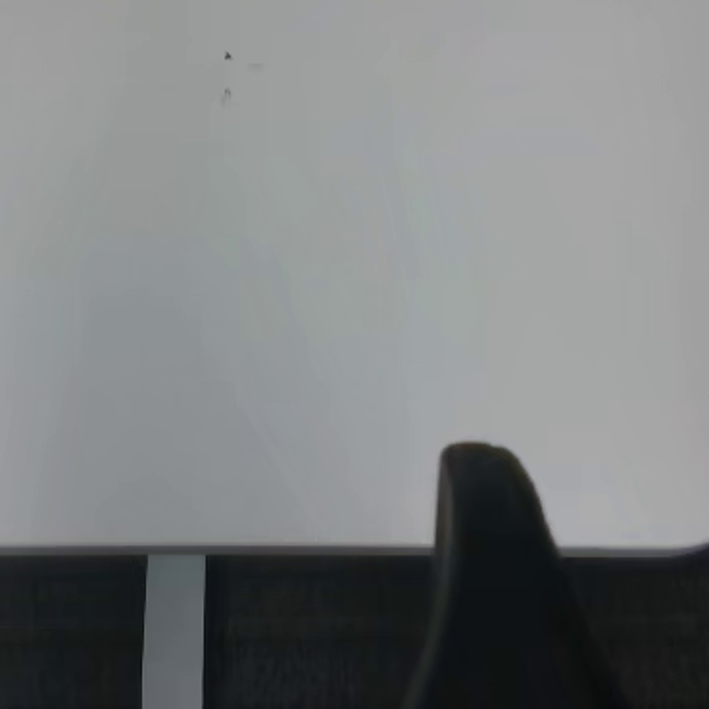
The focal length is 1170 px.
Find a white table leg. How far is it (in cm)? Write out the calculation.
Position in the image: (173, 646)
Edges: (145, 631), (203, 632)
Size in the image = √((203 - 145)² + (632 - 631)²) = 58 px
Real size ≈ 6.2 cm
Distance = focal length × real size / size in the image = 1170 × 6.2 / 58 = 125.1 cm
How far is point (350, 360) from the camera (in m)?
0.51
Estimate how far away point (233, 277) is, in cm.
53.1
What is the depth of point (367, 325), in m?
0.52
